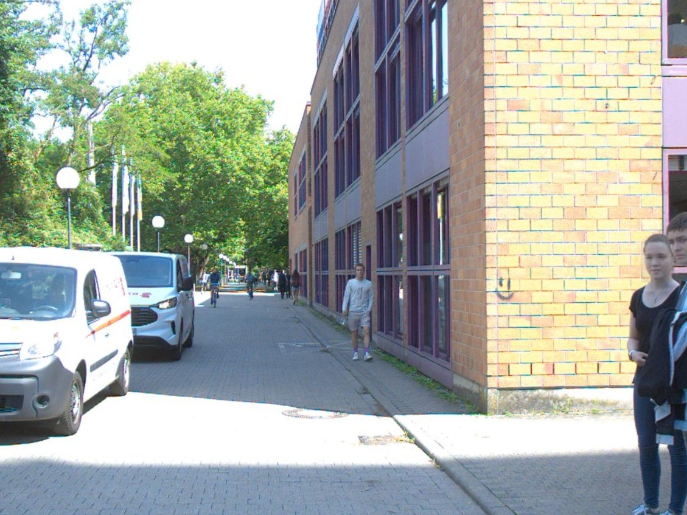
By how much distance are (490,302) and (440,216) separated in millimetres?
3653

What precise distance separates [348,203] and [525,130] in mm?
16121

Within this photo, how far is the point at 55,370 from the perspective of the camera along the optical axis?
892cm

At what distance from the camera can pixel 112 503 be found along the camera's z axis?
266 inches

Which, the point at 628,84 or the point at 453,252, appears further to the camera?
the point at 453,252

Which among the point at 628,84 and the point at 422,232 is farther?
the point at 422,232

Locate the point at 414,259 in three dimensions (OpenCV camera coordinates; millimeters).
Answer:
(1194, 40, 16484)

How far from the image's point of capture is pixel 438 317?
1509 centimetres

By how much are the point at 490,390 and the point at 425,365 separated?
4.09 metres

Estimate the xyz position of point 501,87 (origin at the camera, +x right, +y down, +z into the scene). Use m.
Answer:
(1.73, -1.78, 10.81)

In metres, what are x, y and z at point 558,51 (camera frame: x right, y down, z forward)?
(2.37, -2.16, 10.92)

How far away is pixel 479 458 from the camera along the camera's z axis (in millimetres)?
8405

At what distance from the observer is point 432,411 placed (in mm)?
11484

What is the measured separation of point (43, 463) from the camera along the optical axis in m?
8.19

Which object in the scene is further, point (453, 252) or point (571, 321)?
point (453, 252)

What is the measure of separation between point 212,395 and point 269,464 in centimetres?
491

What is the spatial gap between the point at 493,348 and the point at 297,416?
2432 millimetres

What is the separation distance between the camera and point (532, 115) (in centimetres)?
1084

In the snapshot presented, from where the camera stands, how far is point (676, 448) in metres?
5.49

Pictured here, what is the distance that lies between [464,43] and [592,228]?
272 cm

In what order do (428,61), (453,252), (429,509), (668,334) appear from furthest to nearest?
(428,61) → (453,252) → (429,509) → (668,334)

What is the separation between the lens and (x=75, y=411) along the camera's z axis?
31.0 ft

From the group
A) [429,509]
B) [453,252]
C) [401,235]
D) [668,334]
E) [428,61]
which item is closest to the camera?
[668,334]
